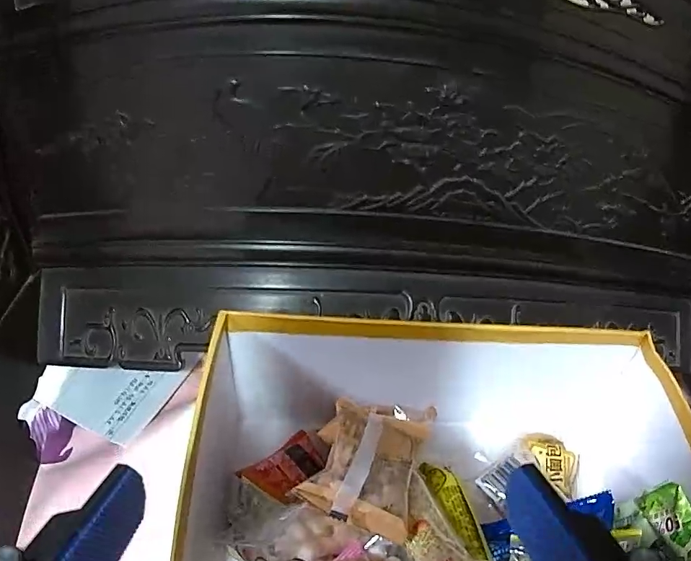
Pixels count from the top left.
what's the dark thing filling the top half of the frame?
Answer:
It's a dark panel, apparently furniture, carved with a landscape of trees and hills.
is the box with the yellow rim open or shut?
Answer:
It's open at the top.
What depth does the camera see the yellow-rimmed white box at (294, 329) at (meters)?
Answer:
0.276
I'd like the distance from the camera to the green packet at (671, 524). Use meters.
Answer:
0.184
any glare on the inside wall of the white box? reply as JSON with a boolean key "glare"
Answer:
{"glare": true}
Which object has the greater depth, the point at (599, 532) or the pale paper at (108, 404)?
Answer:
pale paper at (108, 404)
